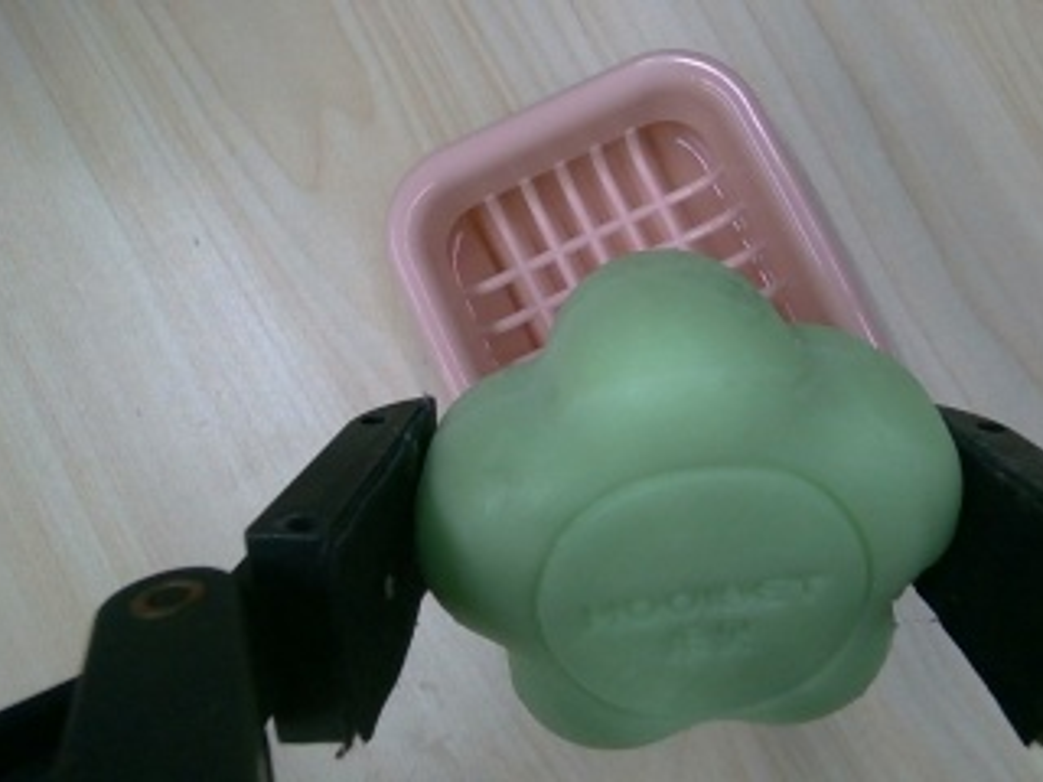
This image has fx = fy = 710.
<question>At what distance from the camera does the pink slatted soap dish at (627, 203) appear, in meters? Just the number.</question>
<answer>0.162</answer>
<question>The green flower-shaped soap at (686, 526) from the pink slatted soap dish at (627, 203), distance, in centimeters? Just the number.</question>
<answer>11.0</answer>
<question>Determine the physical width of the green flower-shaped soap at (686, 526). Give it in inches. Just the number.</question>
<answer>2.2</answer>
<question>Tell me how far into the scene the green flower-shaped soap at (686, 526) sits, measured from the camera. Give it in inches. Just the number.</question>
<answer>2.7</answer>
